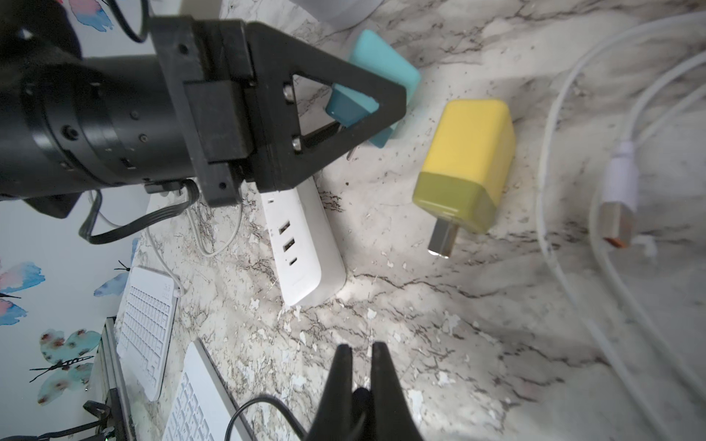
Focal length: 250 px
**Question:** If the photo is revealed on screen with a downward wipe, which of the teal charger or the plug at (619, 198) shows up first?
**Answer:** the teal charger

**Question:** If the image were spun a whole turn in its own plane, would the plug lie to the left or right of the power strip?
**Answer:** right

**Question:** A tool is carried from the plug straight over to the teal charger. Does it head left or right in the picture?
**Answer:** left

**Question:** Should the photographer's focus distance for the plug be set nearer or farther compared with that for the teal charger?
**Answer:** nearer

**Question:** If a second camera were placed far out along the first camera's view direction, facing back at it, which object would it see as closer, the teal charger or the plug?
**Answer:** the teal charger

